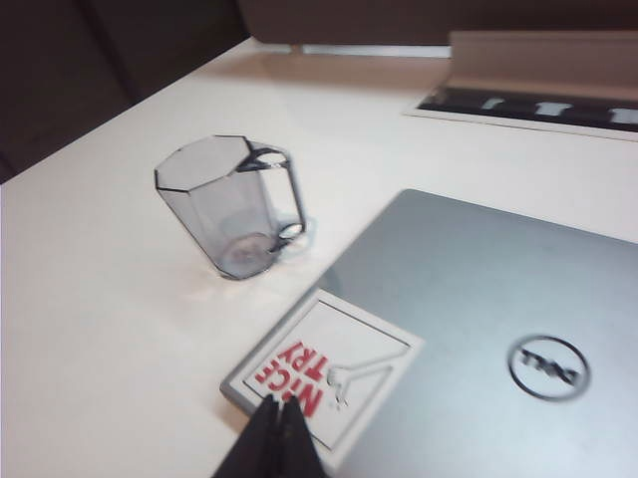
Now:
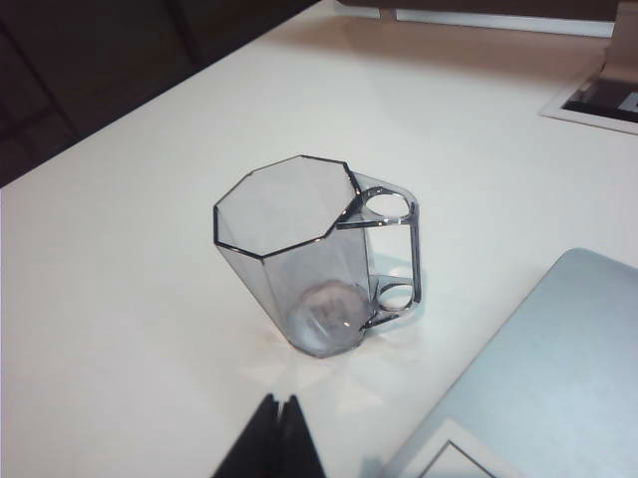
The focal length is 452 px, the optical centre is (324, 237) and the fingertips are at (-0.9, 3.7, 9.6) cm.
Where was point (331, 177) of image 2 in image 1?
[233, 145]
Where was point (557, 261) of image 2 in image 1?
[394, 197]
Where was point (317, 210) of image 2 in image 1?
[224, 164]
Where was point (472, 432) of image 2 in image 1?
[332, 293]
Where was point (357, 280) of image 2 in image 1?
[262, 221]
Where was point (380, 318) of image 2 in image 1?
[280, 244]
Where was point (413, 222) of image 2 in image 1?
[288, 168]
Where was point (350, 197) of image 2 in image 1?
[246, 154]
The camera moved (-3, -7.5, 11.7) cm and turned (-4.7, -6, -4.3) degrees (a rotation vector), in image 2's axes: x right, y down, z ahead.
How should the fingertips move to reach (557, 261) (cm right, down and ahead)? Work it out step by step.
In image 1: (394, 197)
Lens distortion: small
Without the rotation = (394, 197) rotated by (4.7, 6, 4.3) degrees = (449, 165)
Parallax in x = 449 - 557 = -108 px
Pixels from centre = 449 - 324 = 125 px
Depth = (focal length * move right - pixels from centre * move ahead) / parallax = (452 * (-3) - 125 * 11.7) / (-108) = (-1356 - 1462.5) / (-108) = -2818.5 / (-108) = 26.1 cm
Right of the camera ~ 13.3 cm
Down from the camera ~ 1.4 cm
Offset = (right, down, depth) - fingertips = (13.3, 1.4, 26.1) - (-0.9, 3.7, 9.6) = (14.2, -2.3, 16.5) cm
Between the fingers? no
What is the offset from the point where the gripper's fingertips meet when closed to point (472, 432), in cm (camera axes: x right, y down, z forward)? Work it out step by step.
In image 1: (332, 293)
Lens distortion: small
Without the rotation = (332, 293) rotated by (4.7, 6, 4.3) degrees = (377, 258)
Parallax in y = 258 - 432 = -174 px
Pixels from centre = 258 - 237 = 21 px
Depth = (focal length * move down - pixels from centre * move ahead) / parallax = (452 * (-7.5) - 21 * 11.7) / (-174) = (-3390 - 245.7) / (-174) = -3635.7 / (-174) = 20.9 cm
Right of the camera = (x - centre x) * depth / focal length = (472 - 324) * 20.9 / 452 = 6.8 cm
Down from the camera = (y - centre y) * depth / focal length = (432 - 237) * 20.9 / 452 = 9.0 cm
Offset = (right, down, depth) - fingertips = (6.8, 9.0, 20.9) - (-0.9, 3.7, 9.6) = (7.7, 5.3, 11.3) cm
Between the fingers? no
